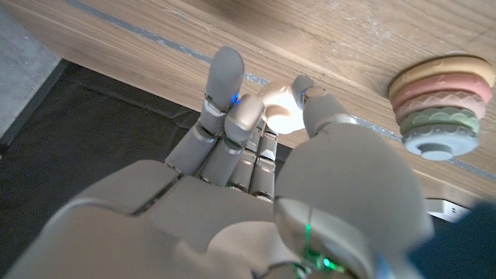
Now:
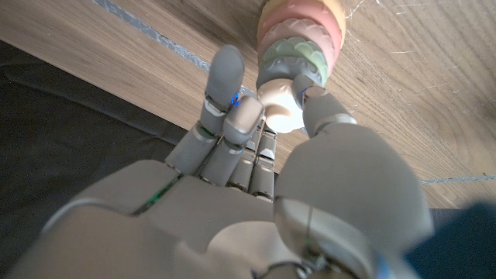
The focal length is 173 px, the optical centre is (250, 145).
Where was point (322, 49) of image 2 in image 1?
[474, 111]
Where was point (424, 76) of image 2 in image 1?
out of view
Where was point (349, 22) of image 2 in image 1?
out of view
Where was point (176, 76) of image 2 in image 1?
hidden
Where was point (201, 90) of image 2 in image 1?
hidden
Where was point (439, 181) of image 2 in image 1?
out of view
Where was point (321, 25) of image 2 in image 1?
[472, 92]
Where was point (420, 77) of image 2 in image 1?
out of view
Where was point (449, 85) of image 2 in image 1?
out of view
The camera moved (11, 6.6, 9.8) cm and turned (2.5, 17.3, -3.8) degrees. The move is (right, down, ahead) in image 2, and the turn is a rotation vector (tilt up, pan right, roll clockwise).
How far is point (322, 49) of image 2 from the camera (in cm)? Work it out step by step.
Match in image 1: (474, 111)
Lens distortion: small, but non-square pixels can throw off triangulation
Estimated depth ≈ 14.9 cm
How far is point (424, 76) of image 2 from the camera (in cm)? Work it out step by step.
Match in image 1: out of view, so can't triangulate
Estimated depth ≈ 20.1 cm
